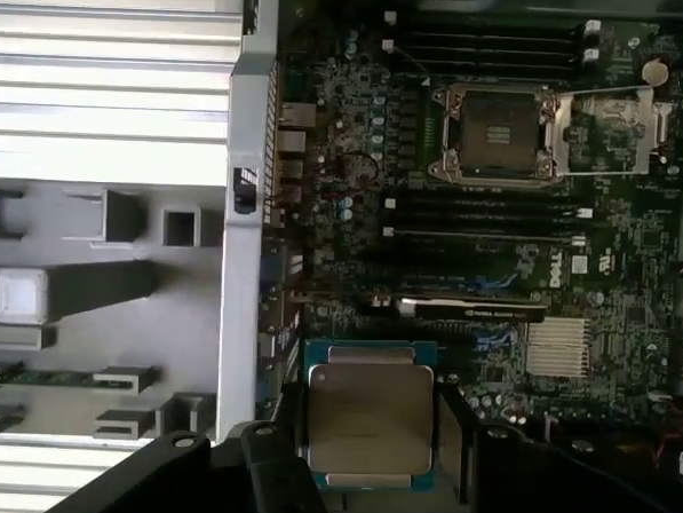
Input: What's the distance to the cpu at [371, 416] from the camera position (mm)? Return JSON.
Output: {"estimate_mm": 155}
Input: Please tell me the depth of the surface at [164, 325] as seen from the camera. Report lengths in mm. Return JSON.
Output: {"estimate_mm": 365}
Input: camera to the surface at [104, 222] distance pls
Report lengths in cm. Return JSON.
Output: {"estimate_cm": 32.4}
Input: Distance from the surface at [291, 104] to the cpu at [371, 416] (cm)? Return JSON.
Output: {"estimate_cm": 23.0}
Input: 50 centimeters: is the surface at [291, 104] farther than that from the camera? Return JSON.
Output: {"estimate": false}
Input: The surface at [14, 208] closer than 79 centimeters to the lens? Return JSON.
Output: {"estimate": true}
